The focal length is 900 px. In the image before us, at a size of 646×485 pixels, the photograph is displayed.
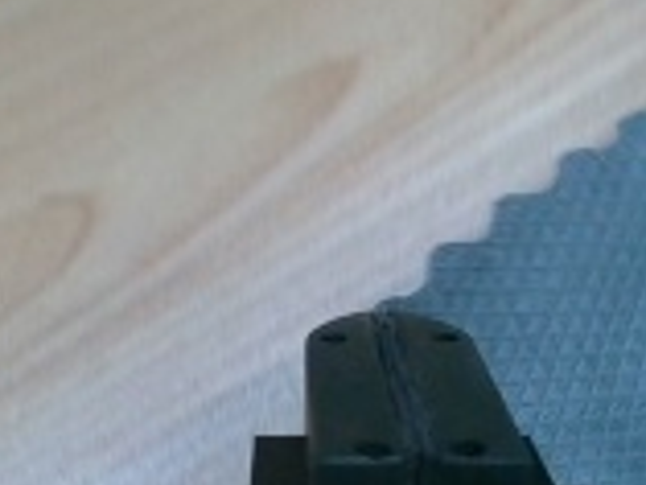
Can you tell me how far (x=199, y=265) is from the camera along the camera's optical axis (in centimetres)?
13.5

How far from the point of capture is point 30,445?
11.9cm

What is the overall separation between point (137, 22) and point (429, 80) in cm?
5.3

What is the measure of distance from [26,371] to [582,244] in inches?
3.15

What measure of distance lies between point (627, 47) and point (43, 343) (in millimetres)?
109

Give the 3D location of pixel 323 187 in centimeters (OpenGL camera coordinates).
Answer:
(0.0, 0.8, -14.3)

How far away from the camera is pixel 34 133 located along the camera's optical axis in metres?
0.149

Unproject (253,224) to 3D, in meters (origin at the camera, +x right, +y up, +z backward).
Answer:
(-0.011, 0.003, -0.139)

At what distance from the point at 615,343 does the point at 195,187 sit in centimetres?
6.8

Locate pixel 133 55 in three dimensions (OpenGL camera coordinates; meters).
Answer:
(-0.033, 0.032, -0.159)

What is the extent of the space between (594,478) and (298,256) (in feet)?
0.181

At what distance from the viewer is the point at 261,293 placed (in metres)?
0.133

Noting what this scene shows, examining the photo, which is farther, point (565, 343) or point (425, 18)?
point (425, 18)

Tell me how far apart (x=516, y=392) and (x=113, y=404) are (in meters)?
0.055

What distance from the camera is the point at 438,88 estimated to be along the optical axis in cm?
15.5

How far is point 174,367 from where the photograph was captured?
0.126 meters

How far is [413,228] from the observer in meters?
0.139

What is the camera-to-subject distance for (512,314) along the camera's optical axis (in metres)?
0.116

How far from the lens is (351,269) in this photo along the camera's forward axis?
13.5 cm
